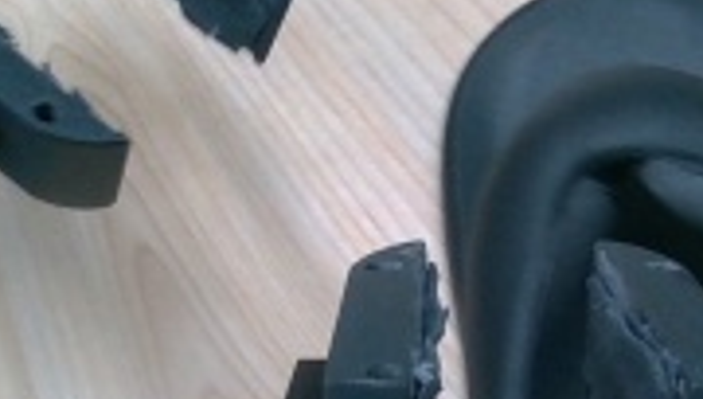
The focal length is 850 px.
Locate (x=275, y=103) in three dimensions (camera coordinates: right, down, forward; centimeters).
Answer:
(-2.3, -3.0, 27.8)

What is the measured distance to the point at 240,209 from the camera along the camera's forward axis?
0.854 feet

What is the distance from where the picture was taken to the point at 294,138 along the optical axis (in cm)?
26.6

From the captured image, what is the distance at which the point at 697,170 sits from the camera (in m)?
0.133

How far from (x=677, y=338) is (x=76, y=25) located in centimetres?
31.6

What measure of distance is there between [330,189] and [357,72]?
4.3 cm

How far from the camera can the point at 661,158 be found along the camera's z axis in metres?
0.136

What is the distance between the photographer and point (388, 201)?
23.8cm

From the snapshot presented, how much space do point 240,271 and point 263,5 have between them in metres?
0.106

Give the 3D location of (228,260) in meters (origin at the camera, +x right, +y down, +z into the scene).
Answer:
(-0.035, 0.018, 0.251)

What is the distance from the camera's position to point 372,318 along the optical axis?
3.29 inches

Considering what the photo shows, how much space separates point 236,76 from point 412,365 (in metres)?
0.230

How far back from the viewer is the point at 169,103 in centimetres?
29.9

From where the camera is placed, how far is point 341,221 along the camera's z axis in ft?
0.792

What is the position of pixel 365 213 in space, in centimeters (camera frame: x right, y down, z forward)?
(0.5, 0.4, 24.0)

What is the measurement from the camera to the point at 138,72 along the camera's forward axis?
0.316 metres
